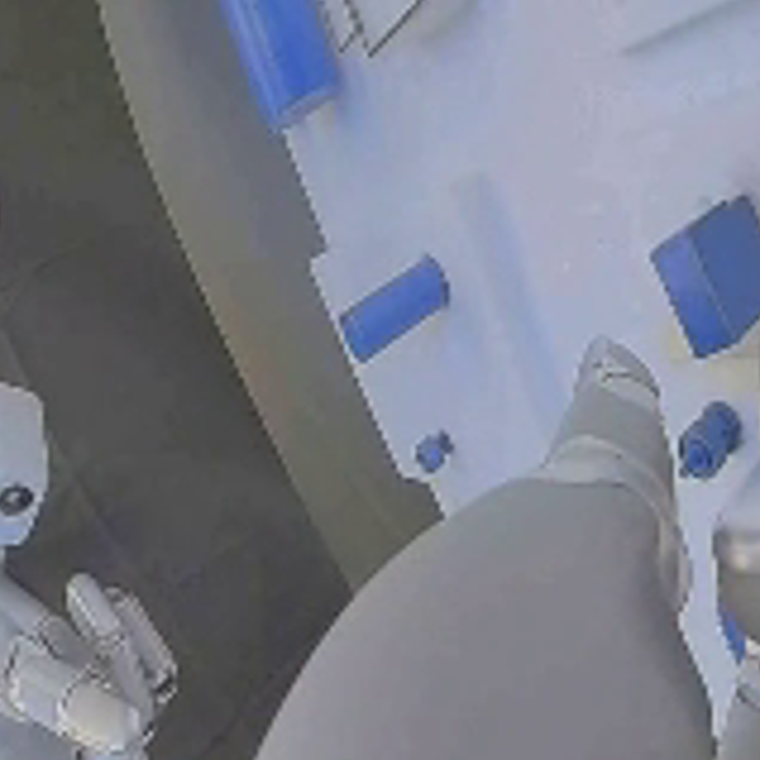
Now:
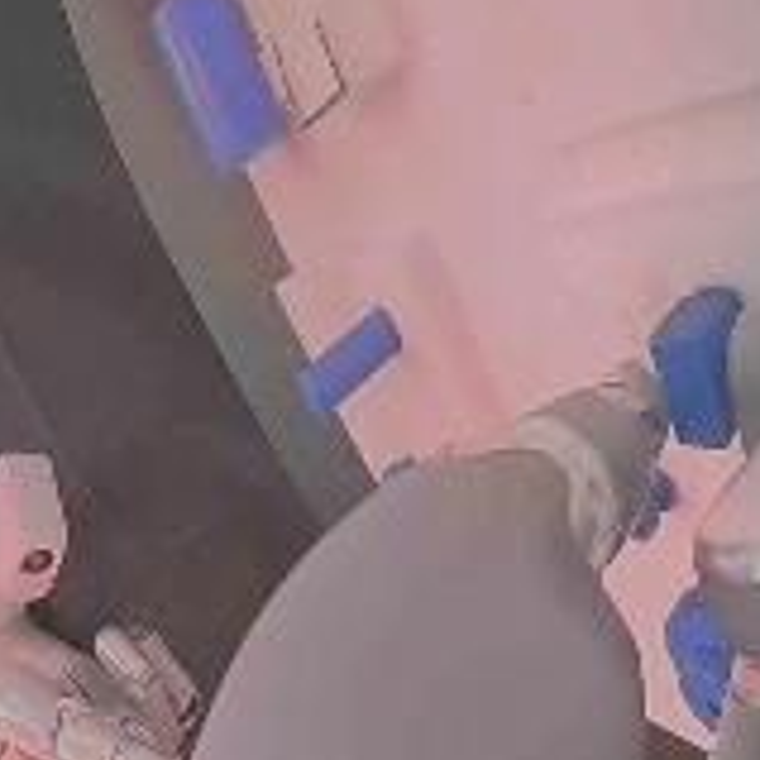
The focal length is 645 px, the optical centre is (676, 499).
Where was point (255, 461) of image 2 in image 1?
[264, 495]
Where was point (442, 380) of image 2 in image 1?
[489, 332]
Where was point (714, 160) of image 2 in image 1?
out of view
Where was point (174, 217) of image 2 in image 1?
[201, 217]
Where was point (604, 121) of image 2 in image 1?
[703, 2]
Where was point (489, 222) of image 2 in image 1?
[559, 144]
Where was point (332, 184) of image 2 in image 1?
[383, 136]
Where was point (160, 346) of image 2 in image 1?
[173, 370]
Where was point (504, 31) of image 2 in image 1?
out of view
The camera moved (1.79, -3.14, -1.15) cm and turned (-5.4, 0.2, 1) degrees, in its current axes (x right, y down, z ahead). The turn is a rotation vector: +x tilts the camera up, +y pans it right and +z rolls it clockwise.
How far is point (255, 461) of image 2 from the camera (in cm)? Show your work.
Match in image 1: (264, 495)
Lens distortion: too large to triangulate
Estimated depth ~ 97.8 cm
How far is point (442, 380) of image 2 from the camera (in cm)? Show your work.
Match in image 1: (489, 332)
Lens distortion: too large to triangulate
Estimated depth ~ 21.8 cm
